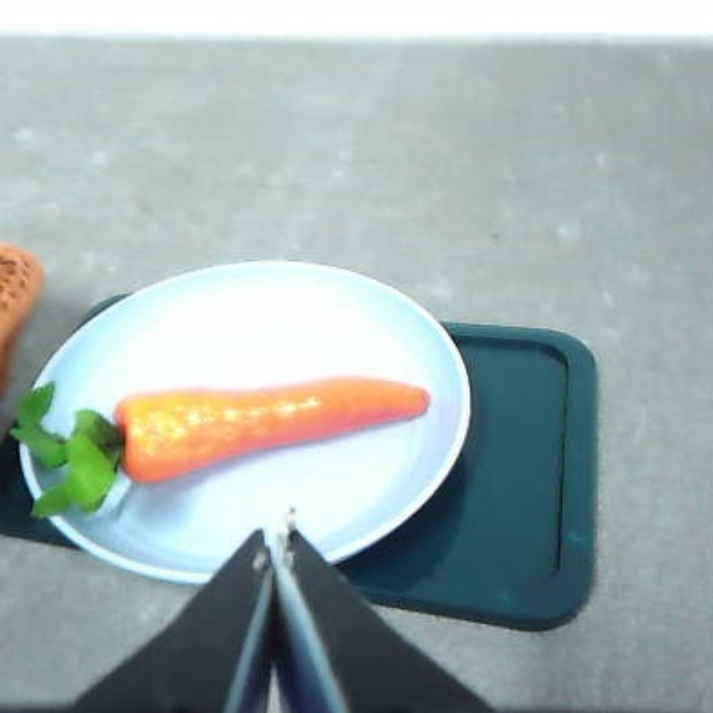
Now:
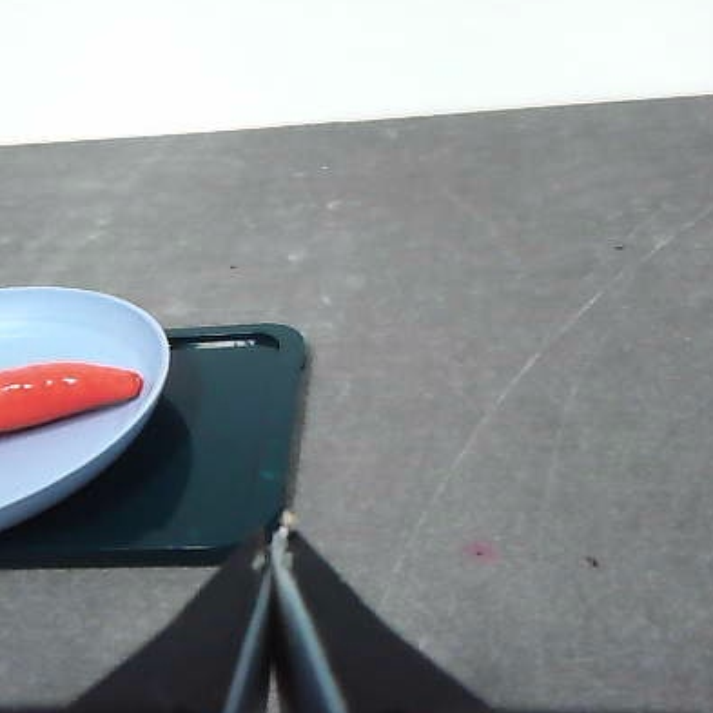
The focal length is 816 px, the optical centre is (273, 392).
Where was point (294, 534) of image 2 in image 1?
on the gripper
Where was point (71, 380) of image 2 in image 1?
[365, 395]
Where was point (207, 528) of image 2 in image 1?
[516, 590]
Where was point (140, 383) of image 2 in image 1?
[429, 401]
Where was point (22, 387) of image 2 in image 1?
[321, 401]
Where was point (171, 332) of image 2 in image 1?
[445, 327]
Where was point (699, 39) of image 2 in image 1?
out of view
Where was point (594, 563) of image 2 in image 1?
out of view
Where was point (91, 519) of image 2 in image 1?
[394, 556]
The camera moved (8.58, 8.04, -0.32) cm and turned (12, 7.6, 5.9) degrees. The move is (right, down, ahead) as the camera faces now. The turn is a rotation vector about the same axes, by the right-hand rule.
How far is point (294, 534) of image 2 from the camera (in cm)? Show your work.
Same point in image 1: it moves with the camera, so can't triangulate
Depth by eye ≈ 12.8 cm
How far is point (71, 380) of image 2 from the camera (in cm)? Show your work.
Same point in image 1: (365, 395)
Lens distortion: small
Without the rotation = (365, 395) rotated by (-12, -7.6, -5.9) degrees = (266, 564)
Disparity in x = 266 - 71 = 195 px
Pixels from centre = 266 - 273 = -7 px
Depth = (focal length × move right - pixels from centre × move ahead) / disparity = (816 × 8.58 - (-7) × (-0.32)) / 195 = (7001.28 - 2.24) / 195 = 6999.04 / 195 = 35.9 cm
